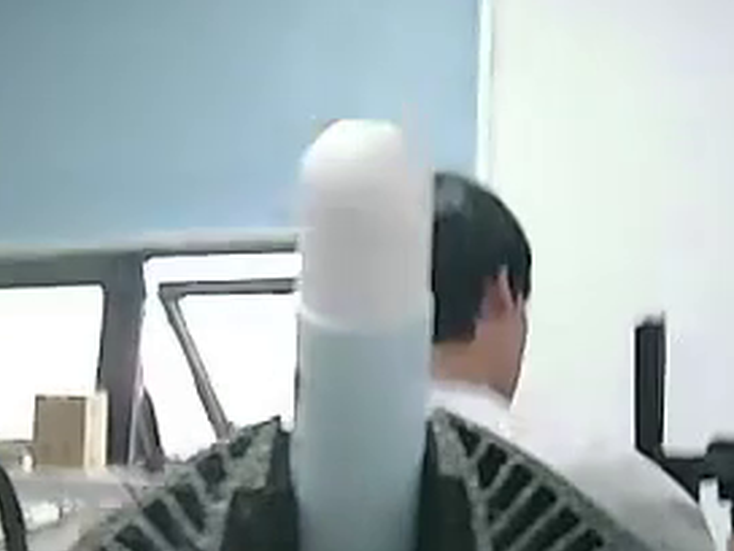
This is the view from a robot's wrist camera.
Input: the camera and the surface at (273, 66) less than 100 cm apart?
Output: no
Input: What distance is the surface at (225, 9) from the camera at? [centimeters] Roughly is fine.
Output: 273 cm
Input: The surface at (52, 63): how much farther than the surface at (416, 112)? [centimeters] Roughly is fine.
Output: 54 cm
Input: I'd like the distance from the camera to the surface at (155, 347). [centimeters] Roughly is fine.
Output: 278 cm
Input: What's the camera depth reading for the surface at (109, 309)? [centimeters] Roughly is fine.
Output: 286 cm
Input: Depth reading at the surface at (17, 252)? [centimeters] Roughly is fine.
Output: 297 cm
